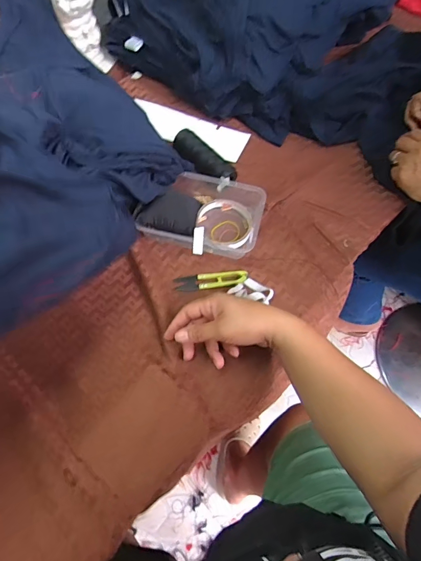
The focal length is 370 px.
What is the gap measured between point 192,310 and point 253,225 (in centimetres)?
17.1

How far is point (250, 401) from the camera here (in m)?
0.462

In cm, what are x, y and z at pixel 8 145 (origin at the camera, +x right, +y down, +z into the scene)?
(-21.2, -14.2, 39.2)

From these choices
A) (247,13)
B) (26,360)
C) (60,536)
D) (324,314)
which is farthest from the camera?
(247,13)

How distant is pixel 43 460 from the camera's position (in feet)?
1.244

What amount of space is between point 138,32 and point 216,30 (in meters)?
0.171

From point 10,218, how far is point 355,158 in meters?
0.553

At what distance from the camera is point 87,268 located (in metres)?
0.391

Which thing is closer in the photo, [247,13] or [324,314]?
[324,314]

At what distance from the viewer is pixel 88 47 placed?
27.96 inches

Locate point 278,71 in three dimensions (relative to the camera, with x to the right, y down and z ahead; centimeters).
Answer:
(11.4, -35.3, 63.2)

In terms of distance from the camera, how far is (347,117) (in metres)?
0.656

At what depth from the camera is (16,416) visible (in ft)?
1.322

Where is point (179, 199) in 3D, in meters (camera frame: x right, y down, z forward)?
(-0.045, -0.118, 0.541)

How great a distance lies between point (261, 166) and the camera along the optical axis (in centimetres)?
63.1

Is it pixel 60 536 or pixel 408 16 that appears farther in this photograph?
pixel 408 16

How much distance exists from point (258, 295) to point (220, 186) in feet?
0.631

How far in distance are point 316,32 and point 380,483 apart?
67.4 centimetres

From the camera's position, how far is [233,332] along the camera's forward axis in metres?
0.407

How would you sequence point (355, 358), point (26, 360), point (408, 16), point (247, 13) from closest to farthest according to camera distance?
point (26, 360) < point (247, 13) < point (408, 16) < point (355, 358)

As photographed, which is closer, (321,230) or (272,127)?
(321,230)

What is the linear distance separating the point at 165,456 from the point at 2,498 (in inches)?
6.25

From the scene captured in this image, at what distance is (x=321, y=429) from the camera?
1.288ft
